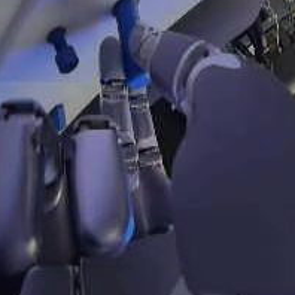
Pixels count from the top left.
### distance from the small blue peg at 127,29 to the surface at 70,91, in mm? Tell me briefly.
Approximately 103 mm.

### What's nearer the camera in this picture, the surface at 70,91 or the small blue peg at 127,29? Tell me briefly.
The closer one is the small blue peg at 127,29.

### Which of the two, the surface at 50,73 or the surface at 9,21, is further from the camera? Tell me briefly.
It would be the surface at 50,73.

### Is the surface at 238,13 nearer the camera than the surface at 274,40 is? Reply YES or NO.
YES

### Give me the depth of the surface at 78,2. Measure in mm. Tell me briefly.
Estimated at 99 mm.

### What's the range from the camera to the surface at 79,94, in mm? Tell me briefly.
Estimated at 220 mm.

